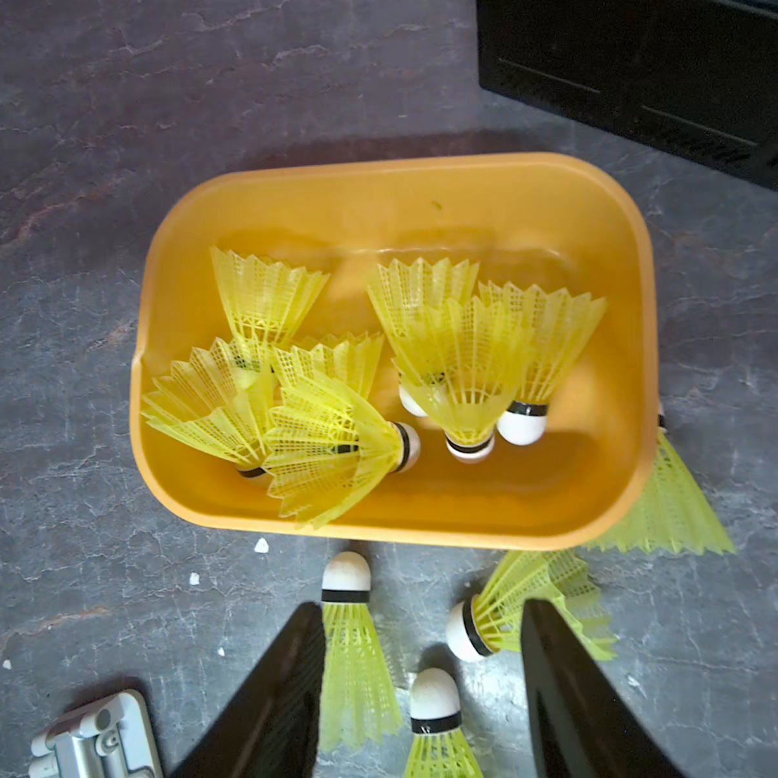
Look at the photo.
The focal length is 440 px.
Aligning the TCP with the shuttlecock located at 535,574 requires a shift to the right.
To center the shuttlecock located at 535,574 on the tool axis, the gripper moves 5 cm right and 7 cm down.
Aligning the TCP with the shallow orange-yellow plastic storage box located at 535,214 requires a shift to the right.
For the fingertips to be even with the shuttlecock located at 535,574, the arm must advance 8 cm.
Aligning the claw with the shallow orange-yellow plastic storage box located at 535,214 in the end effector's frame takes 6 cm right and 6 cm up.
